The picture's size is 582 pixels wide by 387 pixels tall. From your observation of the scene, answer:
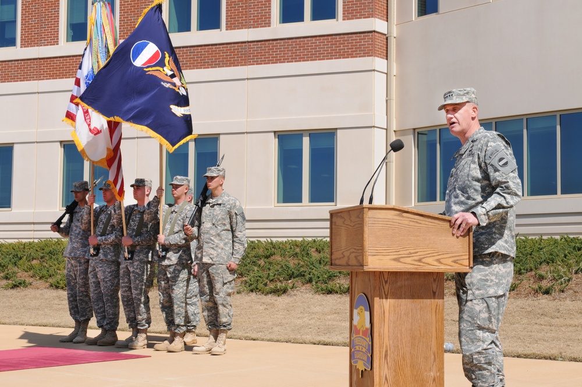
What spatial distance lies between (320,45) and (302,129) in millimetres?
2137

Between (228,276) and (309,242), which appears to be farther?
(309,242)

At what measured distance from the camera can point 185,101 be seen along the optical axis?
1096 centimetres

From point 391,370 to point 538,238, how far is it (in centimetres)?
1289

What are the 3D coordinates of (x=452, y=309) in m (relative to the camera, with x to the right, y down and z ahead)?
(2.79, 1.99, 13.66)

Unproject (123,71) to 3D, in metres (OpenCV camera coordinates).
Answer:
(-2.25, -1.64, 10.63)

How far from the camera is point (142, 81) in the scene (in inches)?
420

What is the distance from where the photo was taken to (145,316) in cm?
1078

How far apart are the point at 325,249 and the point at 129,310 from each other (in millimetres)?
7657

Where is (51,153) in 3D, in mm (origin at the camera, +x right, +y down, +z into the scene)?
(-6764, -1126, 22375)

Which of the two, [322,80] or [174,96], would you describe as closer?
[174,96]

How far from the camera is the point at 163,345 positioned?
34.8ft

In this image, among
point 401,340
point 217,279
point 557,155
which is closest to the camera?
point 401,340

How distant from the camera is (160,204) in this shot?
10.6 meters

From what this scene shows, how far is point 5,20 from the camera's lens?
2344 centimetres

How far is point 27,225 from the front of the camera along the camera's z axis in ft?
73.7

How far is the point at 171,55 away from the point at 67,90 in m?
12.0

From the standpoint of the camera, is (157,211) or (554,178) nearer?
(157,211)

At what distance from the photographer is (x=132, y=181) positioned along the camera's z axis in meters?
21.3

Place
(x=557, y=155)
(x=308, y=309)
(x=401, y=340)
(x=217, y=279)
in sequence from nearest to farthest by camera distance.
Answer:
(x=401, y=340), (x=217, y=279), (x=308, y=309), (x=557, y=155)

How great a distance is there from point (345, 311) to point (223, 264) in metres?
4.77

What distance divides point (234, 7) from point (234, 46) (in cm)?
105

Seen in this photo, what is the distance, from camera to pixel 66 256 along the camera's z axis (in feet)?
39.3
